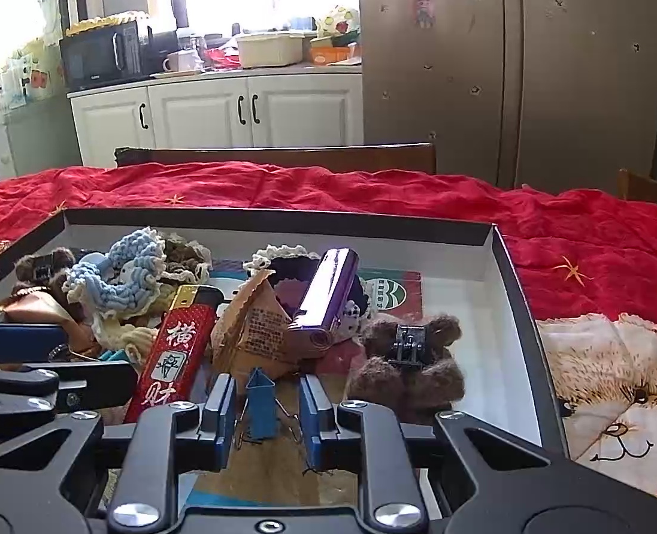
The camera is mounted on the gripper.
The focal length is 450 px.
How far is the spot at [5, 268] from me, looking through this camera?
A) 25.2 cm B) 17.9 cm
A) 25.2 cm
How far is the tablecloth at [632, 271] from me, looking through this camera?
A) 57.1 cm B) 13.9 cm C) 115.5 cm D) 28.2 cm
D) 28.2 cm
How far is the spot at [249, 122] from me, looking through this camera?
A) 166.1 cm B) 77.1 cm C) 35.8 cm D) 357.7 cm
A) 166.1 cm
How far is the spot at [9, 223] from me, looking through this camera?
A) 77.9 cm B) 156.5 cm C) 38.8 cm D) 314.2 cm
C) 38.8 cm
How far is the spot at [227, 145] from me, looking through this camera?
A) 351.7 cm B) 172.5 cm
B) 172.5 cm
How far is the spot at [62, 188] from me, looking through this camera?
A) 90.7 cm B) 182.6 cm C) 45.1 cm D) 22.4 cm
C) 45.1 cm
